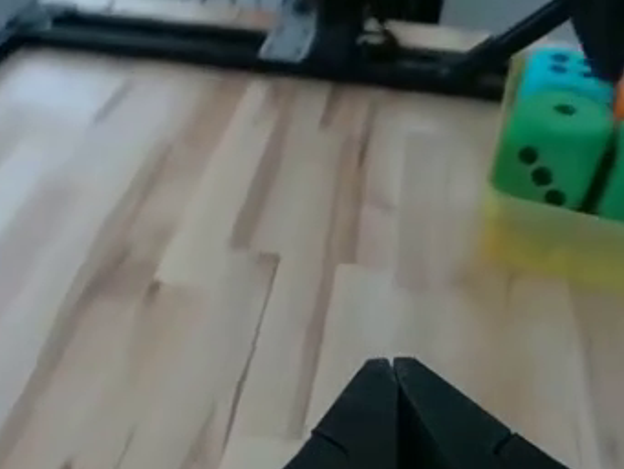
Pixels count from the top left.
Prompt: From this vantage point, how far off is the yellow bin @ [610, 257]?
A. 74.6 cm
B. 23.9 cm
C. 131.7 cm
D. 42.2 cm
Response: D. 42.2 cm

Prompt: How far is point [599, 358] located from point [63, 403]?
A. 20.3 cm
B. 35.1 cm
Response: B. 35.1 cm

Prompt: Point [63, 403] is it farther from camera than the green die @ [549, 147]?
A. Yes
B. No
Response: B. No

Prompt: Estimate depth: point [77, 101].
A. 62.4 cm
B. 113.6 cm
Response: A. 62.4 cm

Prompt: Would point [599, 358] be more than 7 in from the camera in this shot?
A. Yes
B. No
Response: A. Yes

